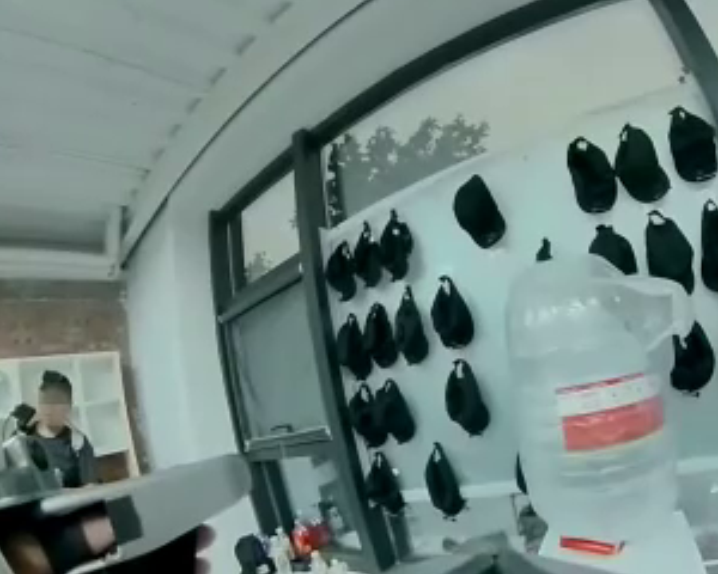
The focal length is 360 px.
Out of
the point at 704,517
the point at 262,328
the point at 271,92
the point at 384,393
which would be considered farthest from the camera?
the point at 262,328

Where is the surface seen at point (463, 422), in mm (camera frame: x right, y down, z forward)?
(335, 457, 1144)

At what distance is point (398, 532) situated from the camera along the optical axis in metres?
1.425

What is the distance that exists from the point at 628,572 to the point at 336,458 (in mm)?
1339

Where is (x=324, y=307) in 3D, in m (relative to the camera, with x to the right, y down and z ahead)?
(-0.152, 0.088, 1.686)

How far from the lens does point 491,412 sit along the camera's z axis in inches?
44.83

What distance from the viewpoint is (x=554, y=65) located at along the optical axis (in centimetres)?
116.3

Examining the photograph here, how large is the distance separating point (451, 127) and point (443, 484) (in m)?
1.390

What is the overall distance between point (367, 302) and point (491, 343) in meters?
0.597

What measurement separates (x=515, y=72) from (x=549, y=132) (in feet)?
1.104

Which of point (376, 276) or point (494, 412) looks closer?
point (494, 412)

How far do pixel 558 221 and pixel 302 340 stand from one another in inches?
49.37

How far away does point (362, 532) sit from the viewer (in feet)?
4.531

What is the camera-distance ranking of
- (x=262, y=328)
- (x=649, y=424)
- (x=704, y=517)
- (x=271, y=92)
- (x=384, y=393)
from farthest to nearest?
(x=262, y=328) → (x=271, y=92) → (x=384, y=393) → (x=704, y=517) → (x=649, y=424)

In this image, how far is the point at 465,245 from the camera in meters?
1.295

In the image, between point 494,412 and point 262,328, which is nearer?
point 494,412

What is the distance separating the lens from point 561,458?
42.4cm

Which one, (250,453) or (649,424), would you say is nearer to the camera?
(649,424)

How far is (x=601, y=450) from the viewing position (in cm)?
38.2

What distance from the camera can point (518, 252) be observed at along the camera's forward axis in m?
1.144

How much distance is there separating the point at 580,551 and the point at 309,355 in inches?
58.08

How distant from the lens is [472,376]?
119.3 centimetres

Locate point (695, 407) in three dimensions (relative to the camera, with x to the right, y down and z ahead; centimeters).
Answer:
(92.0, 30.2, 67.3)
